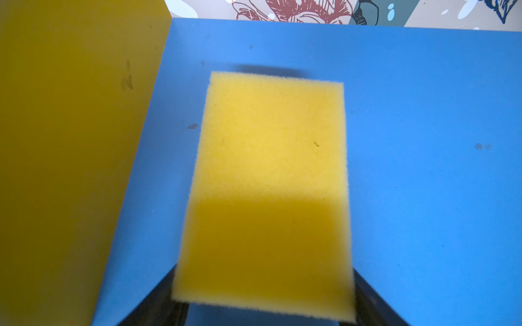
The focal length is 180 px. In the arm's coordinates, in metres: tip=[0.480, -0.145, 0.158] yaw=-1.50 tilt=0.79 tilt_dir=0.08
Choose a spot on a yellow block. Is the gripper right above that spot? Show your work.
Yellow block: pixel (80, 53)
Spot straight below the gripper: (258, 262)
Offset right in the picture ~ -0.076 m
Offset up in the picture ~ 0.085 m
Picture right, in the arm's axes = (cos(yaw), sin(yaw)) = (cos(-1.50), sin(-1.50)) = (0.071, -0.997)
Picture up, in the arm's axes = (-sin(yaw), cos(yaw)) = (0.997, 0.071)
Move = offset right * picture right + offset up * picture up = -0.076 * (0.071, -0.997) + 0.085 * (0.997, 0.071) = (0.079, 0.082) m
Target = tip + move = (0.480, -0.145) + (0.079, 0.082) = (0.559, -0.063) m
Length of the move = sqrt(0.079**2 + 0.082**2) = 0.114 m
Lined up (within 0.02 m)? 0.114 >= 0.02, so no
